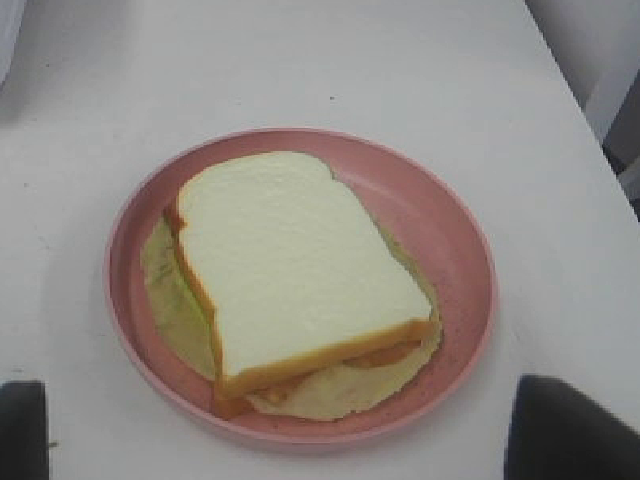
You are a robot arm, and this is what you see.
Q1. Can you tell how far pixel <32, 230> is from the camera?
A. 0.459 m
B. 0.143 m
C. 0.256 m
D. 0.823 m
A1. A

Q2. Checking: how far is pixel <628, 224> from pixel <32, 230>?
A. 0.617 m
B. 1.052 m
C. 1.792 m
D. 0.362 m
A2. D

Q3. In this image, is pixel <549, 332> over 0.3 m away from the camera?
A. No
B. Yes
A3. B

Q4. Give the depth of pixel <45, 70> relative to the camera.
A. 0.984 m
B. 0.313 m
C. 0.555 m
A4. C

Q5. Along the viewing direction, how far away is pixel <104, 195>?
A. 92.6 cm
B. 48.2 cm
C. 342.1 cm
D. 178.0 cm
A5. B

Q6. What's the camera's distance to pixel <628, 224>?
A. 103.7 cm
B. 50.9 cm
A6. B

